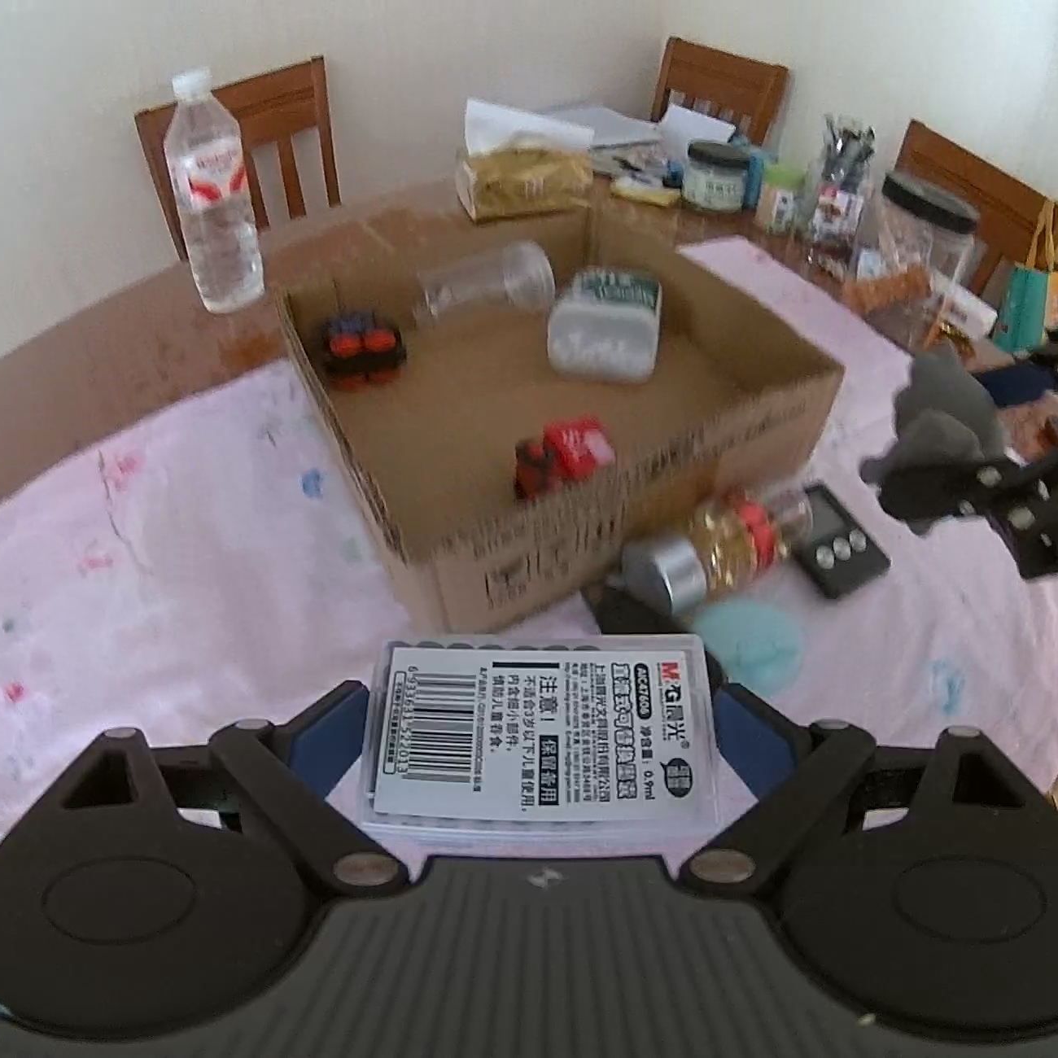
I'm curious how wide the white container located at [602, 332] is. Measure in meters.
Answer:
0.064 m
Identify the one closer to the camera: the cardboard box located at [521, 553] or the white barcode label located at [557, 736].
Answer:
the white barcode label
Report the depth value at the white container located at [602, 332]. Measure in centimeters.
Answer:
33.7 cm
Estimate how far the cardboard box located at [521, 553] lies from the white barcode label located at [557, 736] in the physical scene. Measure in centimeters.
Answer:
11.0 cm
